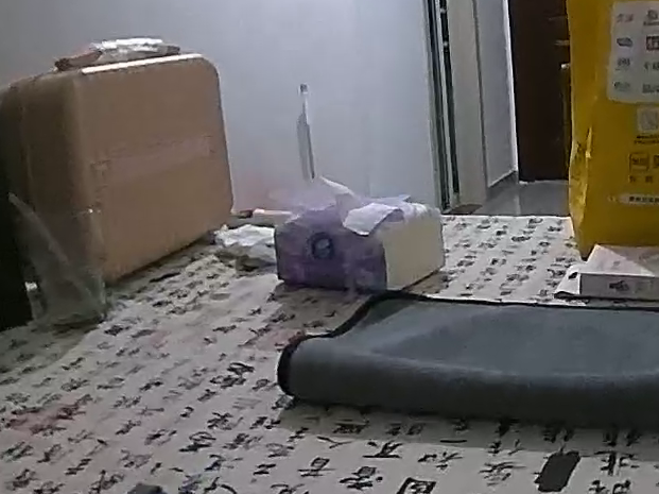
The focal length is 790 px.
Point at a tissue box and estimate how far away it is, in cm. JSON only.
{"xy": [382, 244], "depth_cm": 68.2}
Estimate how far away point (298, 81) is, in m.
3.132
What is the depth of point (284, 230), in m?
0.737
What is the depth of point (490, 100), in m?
4.704
